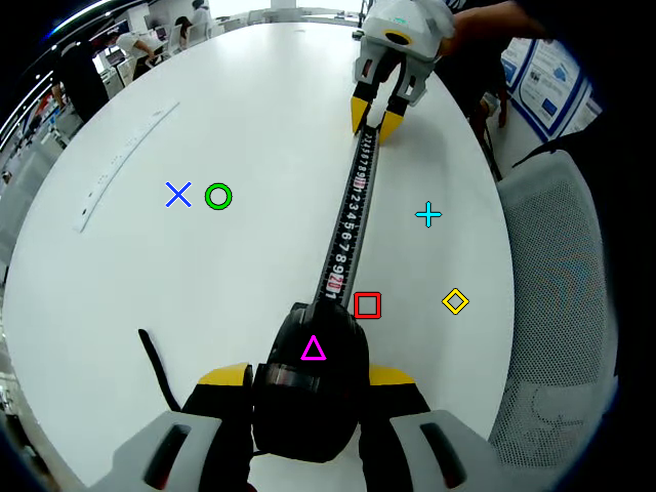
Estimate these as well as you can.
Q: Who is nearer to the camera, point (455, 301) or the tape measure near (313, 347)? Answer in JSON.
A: {"estimate": "tape measure near (313, 347)"}
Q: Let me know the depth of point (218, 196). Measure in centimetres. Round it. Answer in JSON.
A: {"estimate_cm": 20}
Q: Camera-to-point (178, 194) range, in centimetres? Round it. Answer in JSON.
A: {"estimate_cm": 20}
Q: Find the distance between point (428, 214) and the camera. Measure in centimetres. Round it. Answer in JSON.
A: {"estimate_cm": 21}
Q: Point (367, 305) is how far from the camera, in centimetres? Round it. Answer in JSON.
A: {"estimate_cm": 17}
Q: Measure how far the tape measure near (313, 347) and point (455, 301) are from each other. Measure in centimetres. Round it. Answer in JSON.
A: {"estimate_cm": 16}
